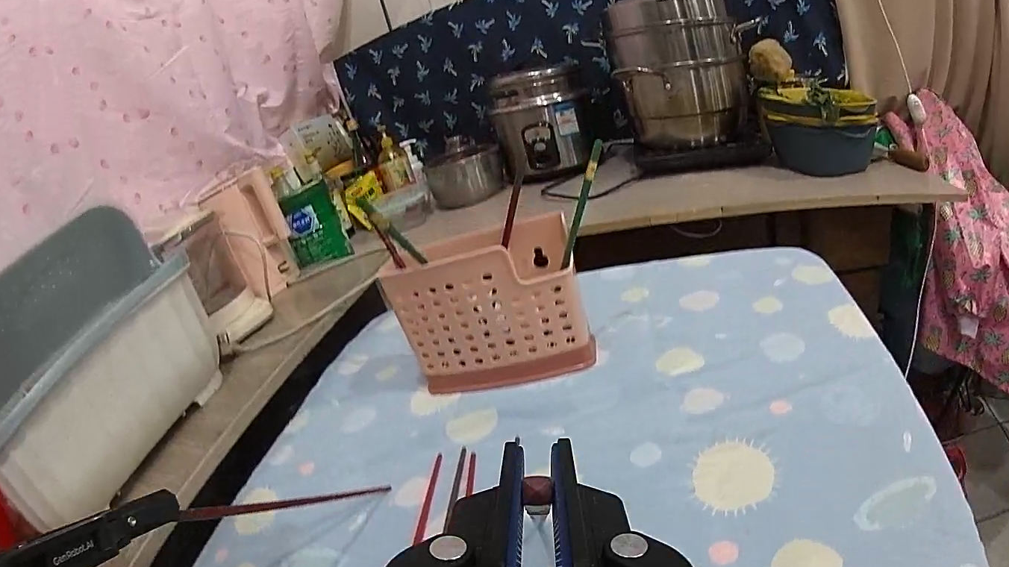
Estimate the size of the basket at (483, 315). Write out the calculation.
Physical size ≈ 18.2 cm
Edge pixels: (404, 332), (579, 287)
Size in the image = sqrt((579 - 404)^2 + (332 - 287)^2) = 181 px
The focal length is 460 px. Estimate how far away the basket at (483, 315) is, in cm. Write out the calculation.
Depth = focal length * physical size / size in the image = 460 * 18.2 / 181 = 46.3 cm
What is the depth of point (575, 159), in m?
0.97
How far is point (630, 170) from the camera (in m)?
0.94
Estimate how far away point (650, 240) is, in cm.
74.2
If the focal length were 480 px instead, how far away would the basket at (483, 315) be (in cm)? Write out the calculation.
Depth = focal length * physical size / size in the image = 480 * 18.2 / 181 = 48.3 cm
